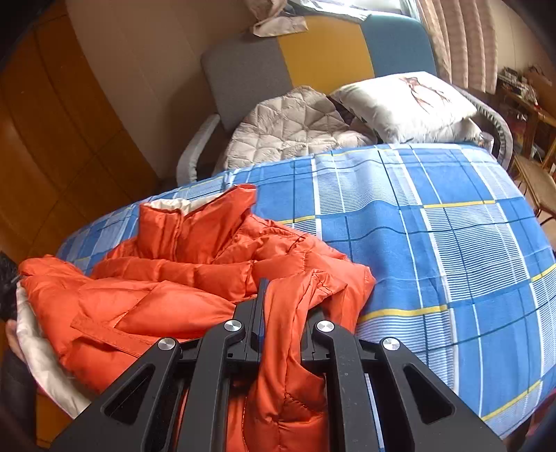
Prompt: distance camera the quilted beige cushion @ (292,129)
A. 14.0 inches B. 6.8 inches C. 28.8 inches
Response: C.

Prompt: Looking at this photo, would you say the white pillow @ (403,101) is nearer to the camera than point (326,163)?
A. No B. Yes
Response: A.

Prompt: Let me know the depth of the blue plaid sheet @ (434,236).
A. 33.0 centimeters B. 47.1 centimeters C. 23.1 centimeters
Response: C.

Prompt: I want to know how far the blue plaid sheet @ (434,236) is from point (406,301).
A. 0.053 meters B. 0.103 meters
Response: B.

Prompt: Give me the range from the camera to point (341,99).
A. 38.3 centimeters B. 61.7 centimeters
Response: B.

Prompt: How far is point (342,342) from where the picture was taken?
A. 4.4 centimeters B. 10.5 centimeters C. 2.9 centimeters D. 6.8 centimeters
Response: D.

